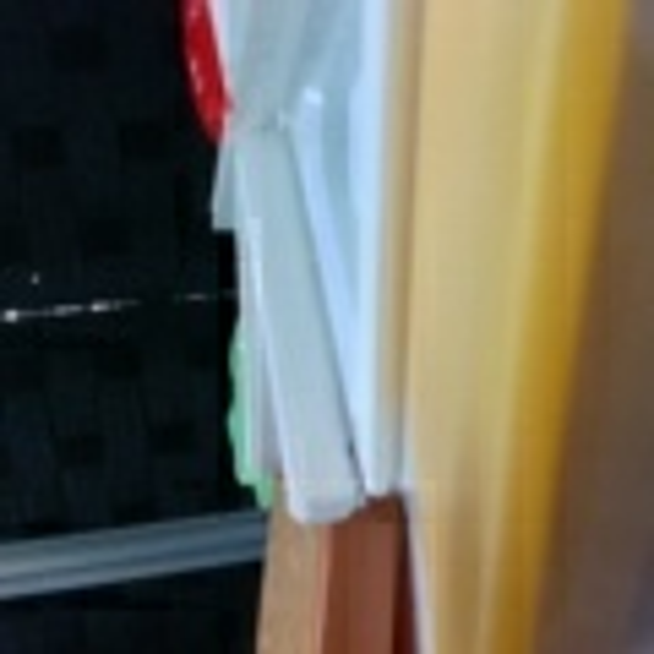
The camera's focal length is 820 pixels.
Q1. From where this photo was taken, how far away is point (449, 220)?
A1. About 3.1 inches.

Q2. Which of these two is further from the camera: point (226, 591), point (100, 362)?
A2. Point (226, 591) is further.

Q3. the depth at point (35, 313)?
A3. The camera is 25.9 inches from point (35, 313).

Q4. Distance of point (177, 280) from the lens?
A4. Roughly 26.1 inches from the viewpoint.

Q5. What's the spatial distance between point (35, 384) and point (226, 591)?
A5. About 10.6 inches, straight-line.

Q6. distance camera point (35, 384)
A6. It's roughly 26.7 inches from the lens.

